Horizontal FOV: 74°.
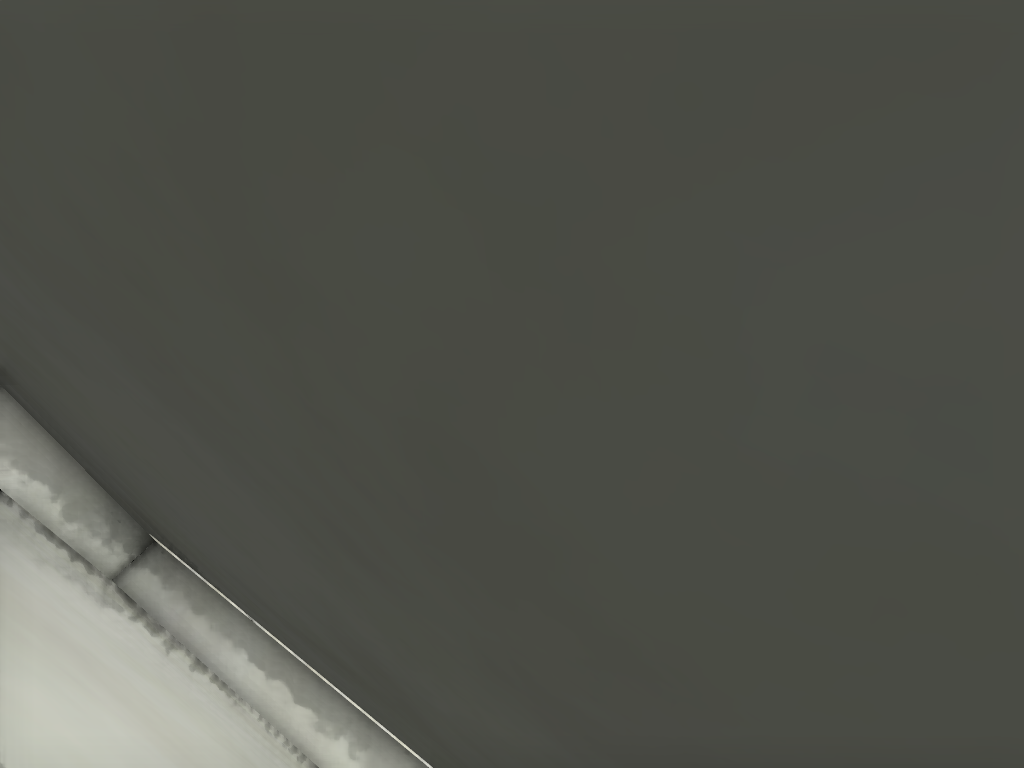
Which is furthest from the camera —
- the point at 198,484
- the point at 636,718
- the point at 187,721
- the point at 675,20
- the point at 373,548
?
the point at 198,484

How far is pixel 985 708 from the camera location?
5.48 inches

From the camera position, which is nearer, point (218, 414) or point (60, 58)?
point (60, 58)

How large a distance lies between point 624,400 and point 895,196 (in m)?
0.069

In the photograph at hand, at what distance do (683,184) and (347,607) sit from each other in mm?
526

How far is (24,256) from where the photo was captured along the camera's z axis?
1.262 ft

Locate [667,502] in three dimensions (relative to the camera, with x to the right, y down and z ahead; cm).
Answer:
(3.6, 2.8, 15.8)

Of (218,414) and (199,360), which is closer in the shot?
(199,360)

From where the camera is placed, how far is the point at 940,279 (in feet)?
0.280

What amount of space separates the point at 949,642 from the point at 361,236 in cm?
15.0

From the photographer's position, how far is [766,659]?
182 mm

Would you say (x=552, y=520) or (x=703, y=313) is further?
(x=552, y=520)

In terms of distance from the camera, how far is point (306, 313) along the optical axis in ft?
0.679

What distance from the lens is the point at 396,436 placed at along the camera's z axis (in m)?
0.232

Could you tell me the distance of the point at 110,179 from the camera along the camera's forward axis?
228mm

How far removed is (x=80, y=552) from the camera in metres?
1.460

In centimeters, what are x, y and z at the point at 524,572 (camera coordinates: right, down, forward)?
(0.5, 6.9, 24.8)

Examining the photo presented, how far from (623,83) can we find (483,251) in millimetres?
50

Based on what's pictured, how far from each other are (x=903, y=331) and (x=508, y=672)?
32.7cm

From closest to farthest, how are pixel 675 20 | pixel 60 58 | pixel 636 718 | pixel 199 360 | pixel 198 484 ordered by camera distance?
1. pixel 675 20
2. pixel 60 58
3. pixel 636 718
4. pixel 199 360
5. pixel 198 484

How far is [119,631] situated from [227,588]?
727mm

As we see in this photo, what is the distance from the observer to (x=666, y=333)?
12.1 cm

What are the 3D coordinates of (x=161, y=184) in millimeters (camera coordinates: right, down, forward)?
(-107, -61, 206)
